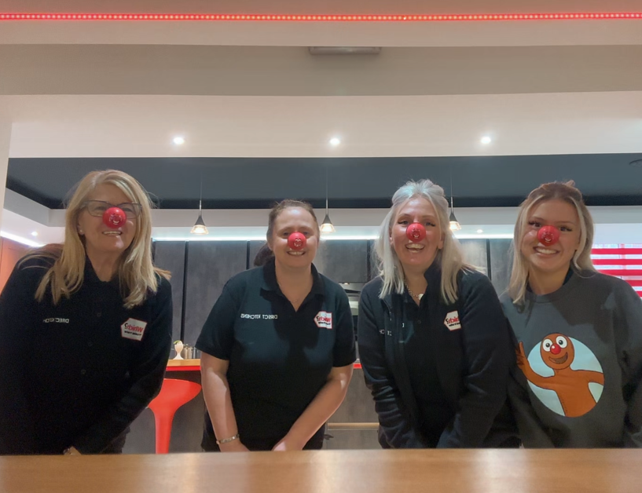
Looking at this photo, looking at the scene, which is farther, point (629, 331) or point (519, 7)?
point (519, 7)

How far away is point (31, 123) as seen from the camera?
330cm

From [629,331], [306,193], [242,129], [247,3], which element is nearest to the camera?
[629,331]

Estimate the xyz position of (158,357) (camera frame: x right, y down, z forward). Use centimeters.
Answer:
(-57, 39, 152)

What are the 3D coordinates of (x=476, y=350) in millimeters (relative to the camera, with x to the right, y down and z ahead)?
(525, 352, 1472)

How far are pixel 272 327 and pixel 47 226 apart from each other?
678cm

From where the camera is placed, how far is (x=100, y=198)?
4.97 feet

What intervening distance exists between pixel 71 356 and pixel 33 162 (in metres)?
4.75

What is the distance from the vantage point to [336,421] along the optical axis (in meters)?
3.47

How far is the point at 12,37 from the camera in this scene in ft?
9.27

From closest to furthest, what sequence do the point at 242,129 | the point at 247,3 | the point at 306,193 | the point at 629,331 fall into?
the point at 629,331 → the point at 247,3 → the point at 242,129 → the point at 306,193

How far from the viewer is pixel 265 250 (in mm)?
1854

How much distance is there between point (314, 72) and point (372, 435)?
2775mm

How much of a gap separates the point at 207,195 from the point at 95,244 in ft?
17.3

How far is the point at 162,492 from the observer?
1.69 ft

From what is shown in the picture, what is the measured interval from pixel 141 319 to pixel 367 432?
8.16ft

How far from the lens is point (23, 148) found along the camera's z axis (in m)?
3.74

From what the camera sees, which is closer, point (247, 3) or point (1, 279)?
point (247, 3)

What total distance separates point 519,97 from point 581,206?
1781mm

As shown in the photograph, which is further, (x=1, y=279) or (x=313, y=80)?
(x=1, y=279)

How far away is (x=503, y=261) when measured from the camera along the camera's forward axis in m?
7.13

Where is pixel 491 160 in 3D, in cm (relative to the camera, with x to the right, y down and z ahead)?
(202, -102, 515)

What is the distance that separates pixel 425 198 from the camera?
1626 mm
